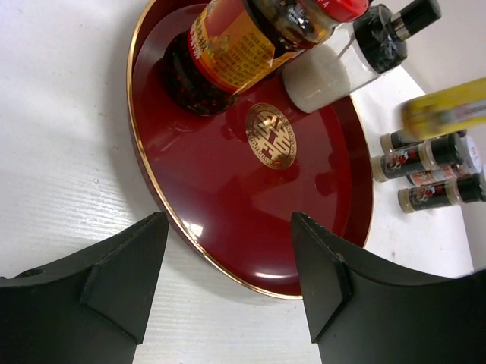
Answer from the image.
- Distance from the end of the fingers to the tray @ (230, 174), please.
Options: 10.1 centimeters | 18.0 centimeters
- 10.1 centimeters
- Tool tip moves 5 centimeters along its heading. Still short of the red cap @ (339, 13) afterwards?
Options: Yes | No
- Yes
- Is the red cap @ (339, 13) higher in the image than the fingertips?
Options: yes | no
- yes
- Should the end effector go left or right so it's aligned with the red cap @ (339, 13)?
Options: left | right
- right
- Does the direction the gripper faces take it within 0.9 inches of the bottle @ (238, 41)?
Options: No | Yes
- No
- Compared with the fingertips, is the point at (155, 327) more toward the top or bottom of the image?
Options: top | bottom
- bottom
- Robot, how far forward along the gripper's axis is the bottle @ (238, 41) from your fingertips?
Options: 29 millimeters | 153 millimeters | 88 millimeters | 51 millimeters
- 88 millimeters
